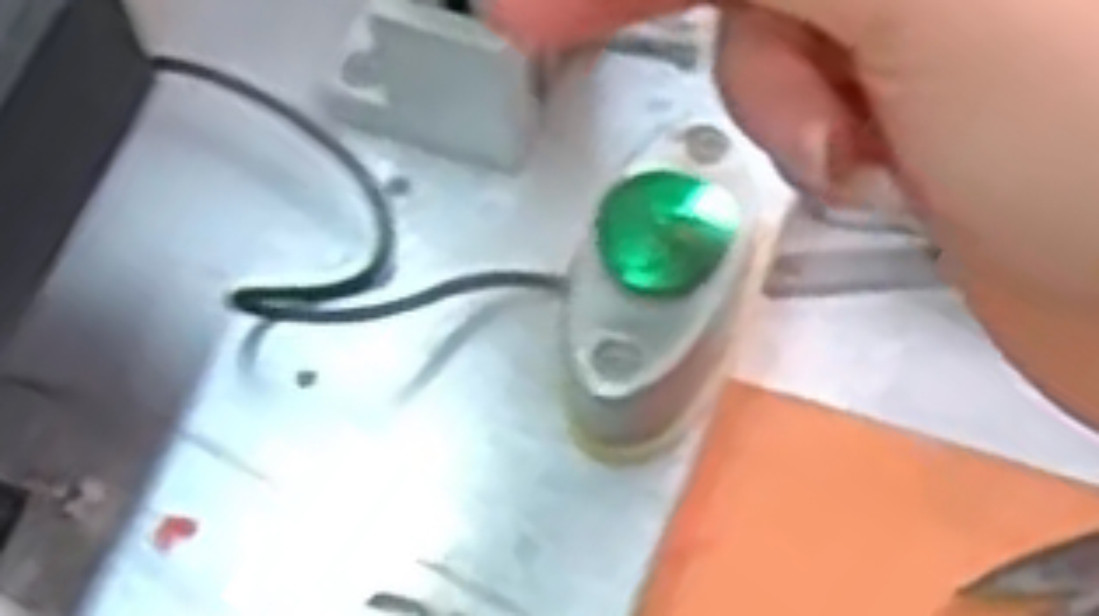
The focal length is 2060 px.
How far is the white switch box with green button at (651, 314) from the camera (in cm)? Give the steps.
Edge pixels: (712, 123), (599, 459)
Real span ≈ 6.3 cm
Span in the image = √((712 - 599)² + (459 - 123)²) = 354 px
Distance = focal length · real span / span in the image = 2060 · 6.3 / 354 = 36.7 cm
